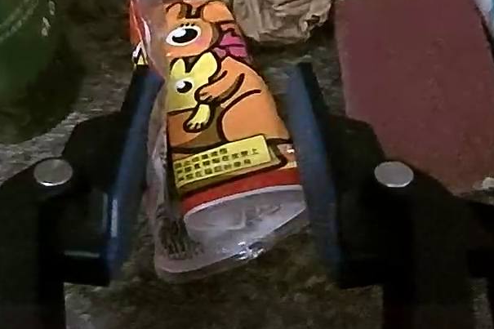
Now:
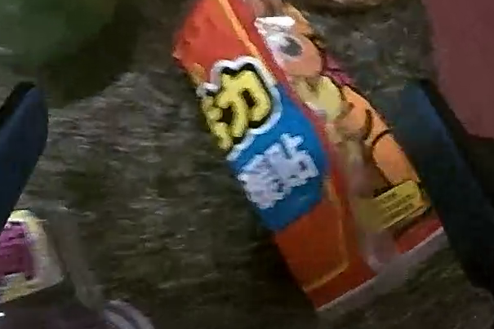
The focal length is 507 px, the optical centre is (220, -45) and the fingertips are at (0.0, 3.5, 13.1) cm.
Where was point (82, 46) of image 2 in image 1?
[26, 91]
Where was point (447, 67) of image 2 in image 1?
[355, 95]
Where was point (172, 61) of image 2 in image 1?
[106, 100]
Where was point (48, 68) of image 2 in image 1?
[1, 111]
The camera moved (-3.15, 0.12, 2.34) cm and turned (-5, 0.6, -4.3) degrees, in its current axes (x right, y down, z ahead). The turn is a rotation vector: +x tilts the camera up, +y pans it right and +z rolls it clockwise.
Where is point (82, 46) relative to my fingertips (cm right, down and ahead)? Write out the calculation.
Same point in image 1: (26, 91)
Lens distortion: too large to triangulate
Depth by eye ≈ 13.7 cm
Right of the camera ≈ -3.9 cm
Down from the camera ≈ 2.5 cm
Offset = (right, down, depth) − fingertips = (-3.9, 2.5, 13.7) − (0.0, 3.5, 13.1) = (-3.9, -1.0, 0.6) cm
Would the fingertips close on that exact spot? maybe
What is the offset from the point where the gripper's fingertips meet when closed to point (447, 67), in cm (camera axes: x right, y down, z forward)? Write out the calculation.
Same point in image 1: (355, 95)
Lens distortion: too large to triangulate
Depth by eye ≈ 14.5 cm
Right of the camera ≈ 7.1 cm
Down from the camera ≈ 3.5 cm
Offset = (right, down, depth) − fingertips = (7.1, 3.5, 14.5) − (0.0, 3.5, 13.1) = (7.1, 0.0, 1.4) cm
Would the fingertips close on that exact spot? no
